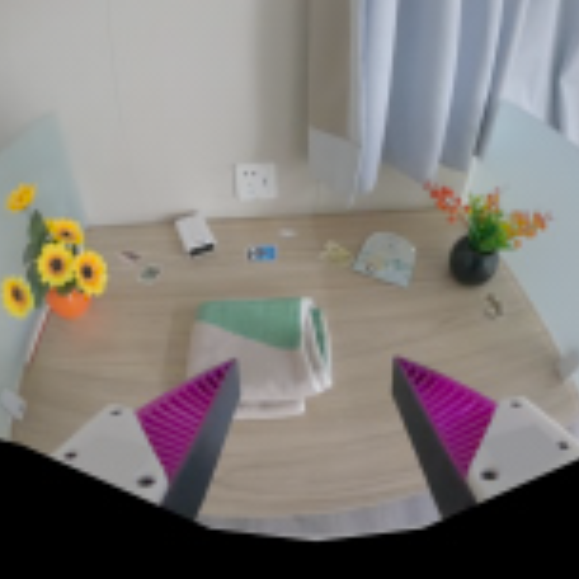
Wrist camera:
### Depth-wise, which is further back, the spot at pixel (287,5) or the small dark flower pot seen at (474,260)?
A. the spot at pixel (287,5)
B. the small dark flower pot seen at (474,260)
B. the small dark flower pot seen at (474,260)

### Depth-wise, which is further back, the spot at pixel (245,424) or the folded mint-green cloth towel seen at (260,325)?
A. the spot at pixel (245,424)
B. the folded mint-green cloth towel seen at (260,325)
B. the folded mint-green cloth towel seen at (260,325)

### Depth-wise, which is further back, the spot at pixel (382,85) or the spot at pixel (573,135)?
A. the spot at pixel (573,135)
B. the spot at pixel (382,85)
A. the spot at pixel (573,135)

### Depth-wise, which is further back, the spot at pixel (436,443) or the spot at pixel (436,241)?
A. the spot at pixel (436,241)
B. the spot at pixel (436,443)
A. the spot at pixel (436,241)

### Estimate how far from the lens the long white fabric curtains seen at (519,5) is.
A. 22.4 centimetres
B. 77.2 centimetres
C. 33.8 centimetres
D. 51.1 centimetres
C. 33.8 centimetres

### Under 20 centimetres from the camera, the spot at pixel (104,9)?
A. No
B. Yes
A. No

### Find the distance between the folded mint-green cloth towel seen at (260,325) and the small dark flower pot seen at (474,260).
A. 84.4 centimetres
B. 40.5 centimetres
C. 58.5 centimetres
B. 40.5 centimetres

